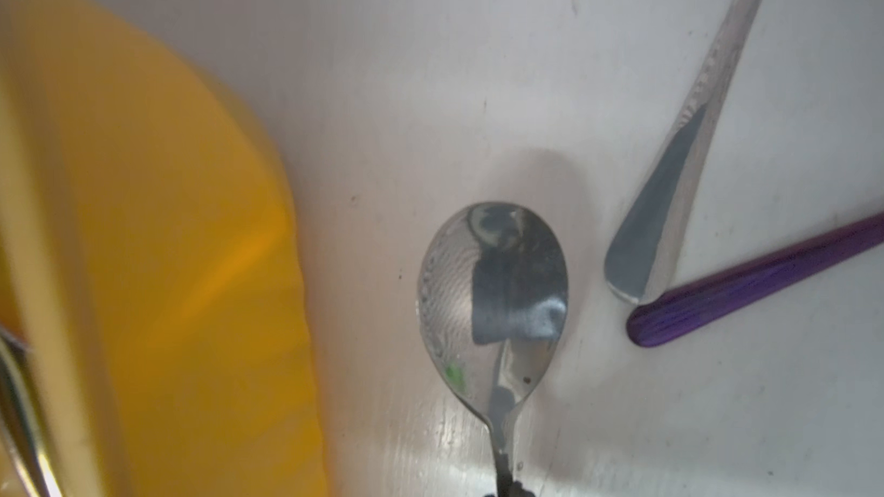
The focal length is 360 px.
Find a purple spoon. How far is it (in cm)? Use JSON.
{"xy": [704, 300], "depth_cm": 9.5}
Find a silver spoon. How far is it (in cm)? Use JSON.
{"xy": [492, 302], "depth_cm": 8.8}
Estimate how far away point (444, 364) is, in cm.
9.0
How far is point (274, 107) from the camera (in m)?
0.103
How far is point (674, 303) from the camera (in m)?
0.097
